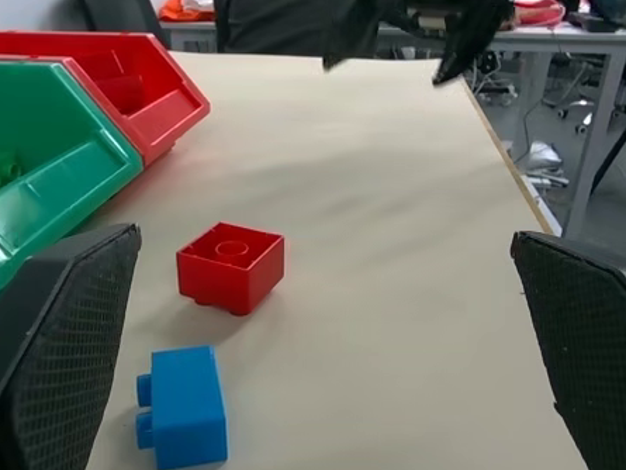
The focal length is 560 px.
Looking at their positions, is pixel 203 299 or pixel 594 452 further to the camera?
pixel 203 299

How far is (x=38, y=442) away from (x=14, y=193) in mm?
174

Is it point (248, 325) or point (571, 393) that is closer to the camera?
point (571, 393)

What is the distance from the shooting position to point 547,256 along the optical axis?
0.092 meters

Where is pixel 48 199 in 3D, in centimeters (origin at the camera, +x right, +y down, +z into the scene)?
(-10.9, -1.5, 22.1)

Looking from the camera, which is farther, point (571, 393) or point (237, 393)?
point (237, 393)

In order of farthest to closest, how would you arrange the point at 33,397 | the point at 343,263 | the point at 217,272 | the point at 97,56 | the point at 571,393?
the point at 97,56 → the point at 343,263 → the point at 217,272 → the point at 571,393 → the point at 33,397

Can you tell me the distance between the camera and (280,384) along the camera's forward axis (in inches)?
7.25

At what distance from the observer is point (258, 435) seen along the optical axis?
0.165 meters

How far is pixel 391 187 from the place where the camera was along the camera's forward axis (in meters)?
0.344

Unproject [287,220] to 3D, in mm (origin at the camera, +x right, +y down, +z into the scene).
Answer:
(-14, -8, 298)

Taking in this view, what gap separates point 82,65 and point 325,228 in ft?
0.771

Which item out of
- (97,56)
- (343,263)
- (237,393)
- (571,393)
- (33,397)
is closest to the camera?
(33,397)

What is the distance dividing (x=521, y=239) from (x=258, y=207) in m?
0.223

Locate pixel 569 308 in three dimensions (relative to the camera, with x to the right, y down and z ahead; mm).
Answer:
(39, 11, 86)

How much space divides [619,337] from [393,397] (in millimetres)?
114

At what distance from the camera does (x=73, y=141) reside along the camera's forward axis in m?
0.280

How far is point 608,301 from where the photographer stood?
0.076 meters

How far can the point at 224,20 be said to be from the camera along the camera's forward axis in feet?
3.727

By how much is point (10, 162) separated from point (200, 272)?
0.140 meters

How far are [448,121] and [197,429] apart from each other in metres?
0.401

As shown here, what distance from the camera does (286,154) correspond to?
39.7 centimetres

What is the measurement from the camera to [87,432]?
7.6cm
